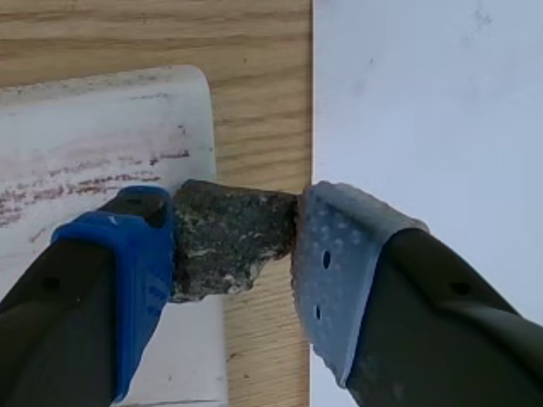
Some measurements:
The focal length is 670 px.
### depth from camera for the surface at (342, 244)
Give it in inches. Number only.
4.5

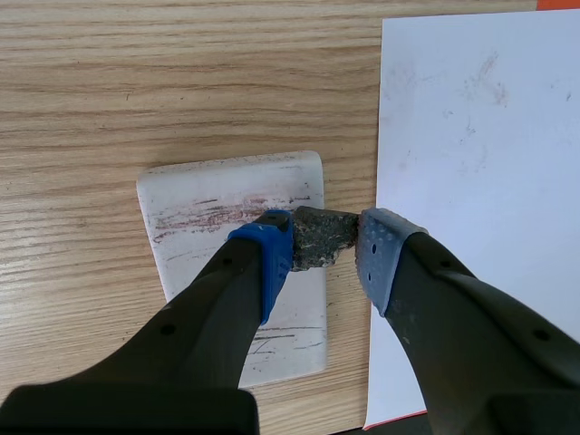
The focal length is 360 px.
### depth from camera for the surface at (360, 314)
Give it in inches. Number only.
6.4

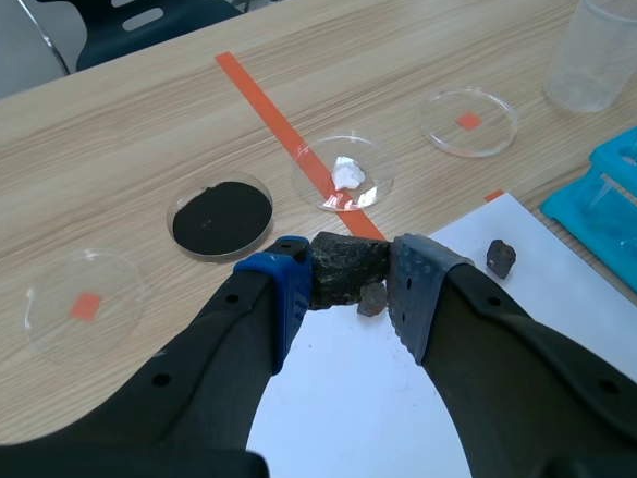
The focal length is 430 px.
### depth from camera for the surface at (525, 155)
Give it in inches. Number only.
15.4

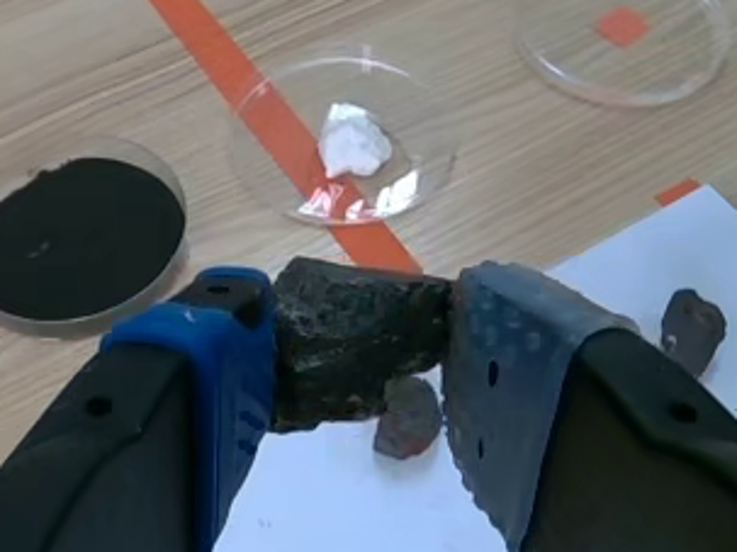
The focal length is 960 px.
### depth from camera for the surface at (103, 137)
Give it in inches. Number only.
14.9

